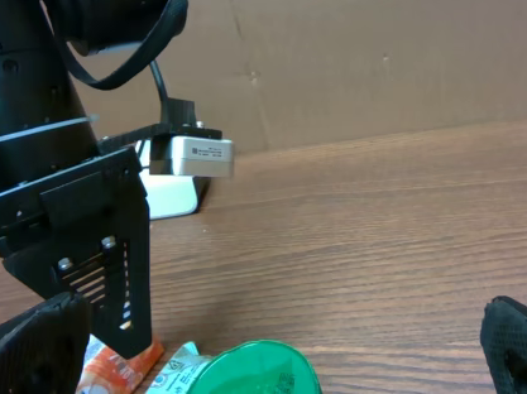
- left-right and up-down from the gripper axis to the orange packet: 0.122 m to the left, 0.178 m down.
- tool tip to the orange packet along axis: 0.123 m.
